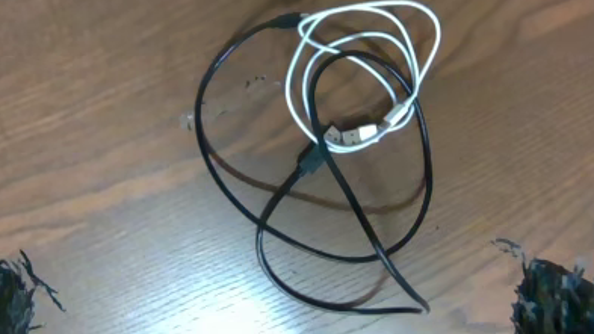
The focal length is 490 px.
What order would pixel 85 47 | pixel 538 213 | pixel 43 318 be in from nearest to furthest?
pixel 85 47 → pixel 43 318 → pixel 538 213

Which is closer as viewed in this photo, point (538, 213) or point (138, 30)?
point (138, 30)

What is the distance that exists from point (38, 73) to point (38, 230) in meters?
0.12

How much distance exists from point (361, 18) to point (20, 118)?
0.888 feet

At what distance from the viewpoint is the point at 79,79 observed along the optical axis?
1.166ft

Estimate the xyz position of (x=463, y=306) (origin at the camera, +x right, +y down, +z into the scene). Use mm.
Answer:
(134, 112, 417)

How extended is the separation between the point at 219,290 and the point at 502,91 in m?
0.27

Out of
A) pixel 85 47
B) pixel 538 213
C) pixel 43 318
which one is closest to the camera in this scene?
pixel 85 47

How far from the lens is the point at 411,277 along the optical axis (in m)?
0.41

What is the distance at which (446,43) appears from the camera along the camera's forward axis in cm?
38.3

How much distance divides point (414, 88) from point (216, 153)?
0.16 meters

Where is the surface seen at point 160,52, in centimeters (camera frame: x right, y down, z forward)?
(-10.3, -8.7, 35.9)

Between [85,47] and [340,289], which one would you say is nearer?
[85,47]

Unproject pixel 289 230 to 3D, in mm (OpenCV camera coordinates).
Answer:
(-7, 49, 391)

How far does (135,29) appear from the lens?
35.5 centimetres

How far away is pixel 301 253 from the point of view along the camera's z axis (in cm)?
39.5

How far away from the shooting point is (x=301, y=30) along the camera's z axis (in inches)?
14.05

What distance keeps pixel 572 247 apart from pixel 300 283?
224mm

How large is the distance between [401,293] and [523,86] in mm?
191

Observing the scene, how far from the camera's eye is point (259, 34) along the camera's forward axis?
1.200 ft

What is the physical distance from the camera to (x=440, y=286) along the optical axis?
412mm

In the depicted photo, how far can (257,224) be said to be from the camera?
15.24 inches
